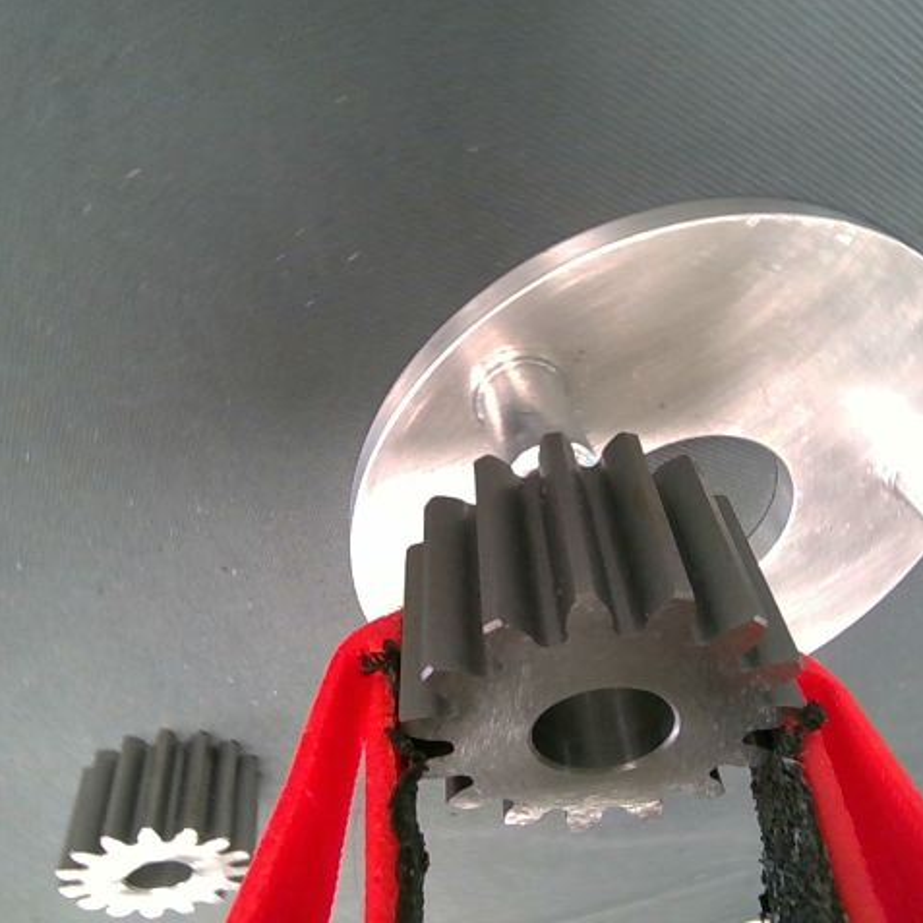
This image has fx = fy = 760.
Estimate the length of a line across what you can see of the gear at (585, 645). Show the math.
Actual size ≈ 4.2 cm
Edge pixels: (527, 476), (643, 814)
Size in pixels = sqrt((643 - 527)^2 + (814 - 476)^2) = 357 px
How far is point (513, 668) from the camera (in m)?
0.071
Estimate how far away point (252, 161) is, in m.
0.105
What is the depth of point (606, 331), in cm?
12.7
